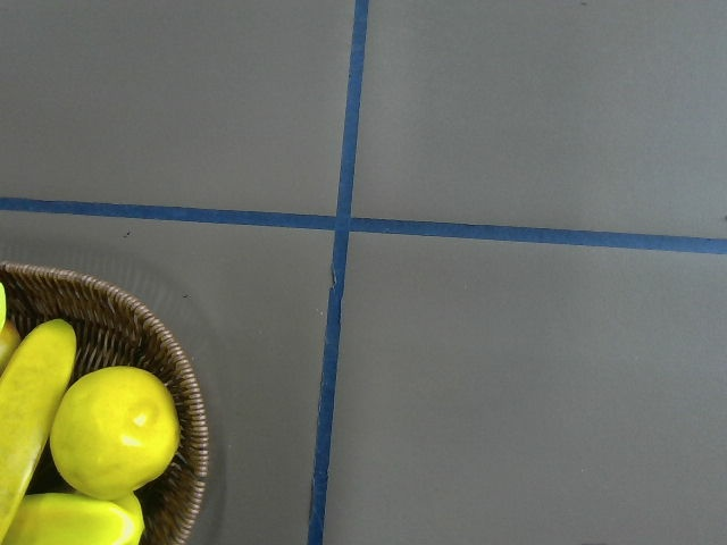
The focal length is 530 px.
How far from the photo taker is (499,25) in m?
0.377

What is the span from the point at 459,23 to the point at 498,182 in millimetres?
121

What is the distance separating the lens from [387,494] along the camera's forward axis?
35.4 centimetres

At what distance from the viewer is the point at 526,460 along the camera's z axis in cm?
34.9

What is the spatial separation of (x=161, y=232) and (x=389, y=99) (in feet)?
0.630

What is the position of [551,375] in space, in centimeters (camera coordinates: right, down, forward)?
(12.5, 7.0, 35.3)

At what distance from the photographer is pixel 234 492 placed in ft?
1.188

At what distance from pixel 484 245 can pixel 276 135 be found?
170 millimetres

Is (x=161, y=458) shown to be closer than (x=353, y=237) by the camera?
Yes

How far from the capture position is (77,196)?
1.293ft

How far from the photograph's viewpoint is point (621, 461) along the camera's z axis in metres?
0.344

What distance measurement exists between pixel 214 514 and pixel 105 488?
0.290 ft

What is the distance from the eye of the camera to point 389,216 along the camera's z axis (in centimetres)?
37.1

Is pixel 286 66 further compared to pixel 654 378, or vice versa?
pixel 286 66

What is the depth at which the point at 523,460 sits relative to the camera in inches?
13.75

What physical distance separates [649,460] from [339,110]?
1.045 ft

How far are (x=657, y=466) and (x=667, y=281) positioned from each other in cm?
12.2

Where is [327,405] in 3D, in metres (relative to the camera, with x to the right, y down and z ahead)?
(-0.026, 0.093, 0.363)

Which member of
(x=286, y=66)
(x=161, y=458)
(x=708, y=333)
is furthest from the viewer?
(x=286, y=66)

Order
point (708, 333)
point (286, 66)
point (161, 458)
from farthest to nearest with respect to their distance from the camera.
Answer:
point (286, 66) > point (708, 333) > point (161, 458)

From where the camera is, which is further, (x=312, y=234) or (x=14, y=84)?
(x=14, y=84)

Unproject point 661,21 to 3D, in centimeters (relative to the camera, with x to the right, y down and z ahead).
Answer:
(20.8, -17.5, 36.7)

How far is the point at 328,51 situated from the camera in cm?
38.7
